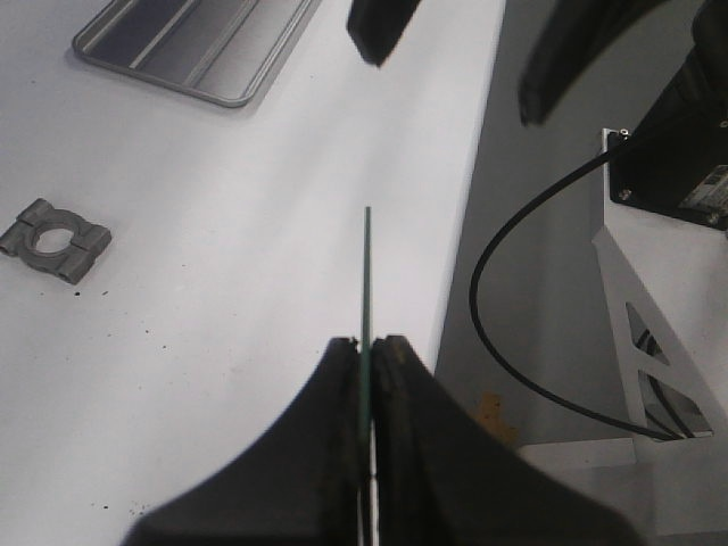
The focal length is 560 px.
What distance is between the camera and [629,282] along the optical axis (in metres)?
0.43

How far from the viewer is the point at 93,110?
0.41m

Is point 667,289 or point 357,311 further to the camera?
point 667,289

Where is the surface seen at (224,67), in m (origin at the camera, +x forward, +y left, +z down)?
(0.457, 0.114, -0.147)

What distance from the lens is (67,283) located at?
331 millimetres

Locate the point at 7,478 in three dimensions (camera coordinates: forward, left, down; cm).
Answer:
(27.0, 17.2, 11.1)

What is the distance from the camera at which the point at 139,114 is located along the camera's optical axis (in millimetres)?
417

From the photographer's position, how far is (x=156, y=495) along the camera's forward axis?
10.91 inches

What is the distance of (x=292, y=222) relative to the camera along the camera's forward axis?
0.38 m

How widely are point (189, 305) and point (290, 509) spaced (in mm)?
295

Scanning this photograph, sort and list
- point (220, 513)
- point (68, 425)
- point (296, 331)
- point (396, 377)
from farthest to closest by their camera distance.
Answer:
point (296, 331)
point (68, 425)
point (396, 377)
point (220, 513)

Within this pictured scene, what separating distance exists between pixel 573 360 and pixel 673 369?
0.84 metres

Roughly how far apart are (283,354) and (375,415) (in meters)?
0.23

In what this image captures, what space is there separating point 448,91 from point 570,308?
923 mm

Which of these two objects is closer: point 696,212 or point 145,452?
point 145,452

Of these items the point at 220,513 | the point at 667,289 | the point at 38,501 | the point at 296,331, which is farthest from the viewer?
the point at 667,289

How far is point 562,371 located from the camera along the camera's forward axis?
3.880 feet

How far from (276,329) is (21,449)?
0.461ft

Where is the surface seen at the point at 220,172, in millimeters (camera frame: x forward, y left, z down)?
(399, 103, -54)

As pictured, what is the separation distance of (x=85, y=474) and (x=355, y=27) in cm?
24.7

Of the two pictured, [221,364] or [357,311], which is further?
[357,311]

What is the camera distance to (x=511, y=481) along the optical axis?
67mm

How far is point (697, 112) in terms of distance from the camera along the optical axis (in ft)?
1.25
